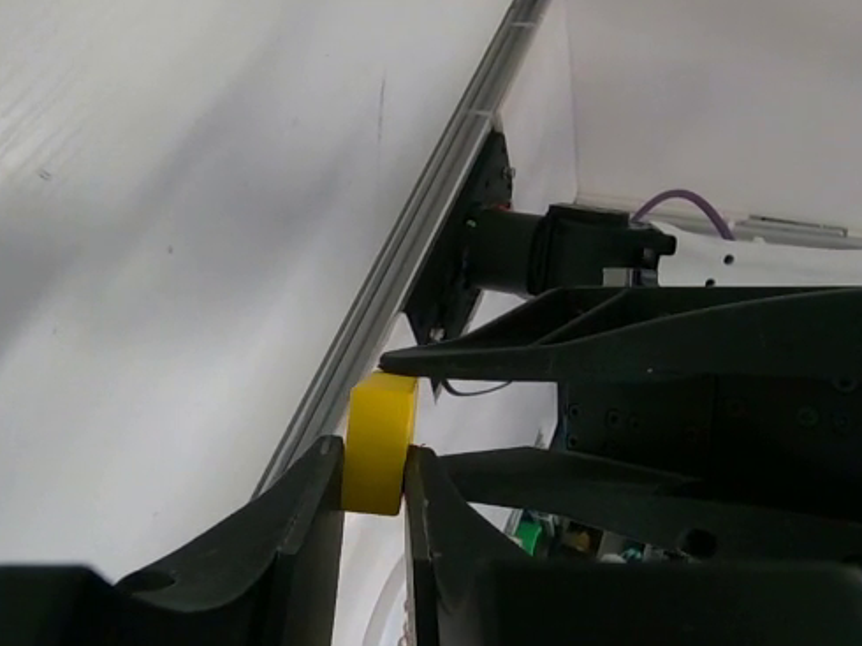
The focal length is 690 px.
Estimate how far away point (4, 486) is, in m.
0.233
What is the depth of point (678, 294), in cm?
19.3
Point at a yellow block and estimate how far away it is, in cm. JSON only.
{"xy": [382, 407], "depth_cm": 13.7}
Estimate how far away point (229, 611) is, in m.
0.053
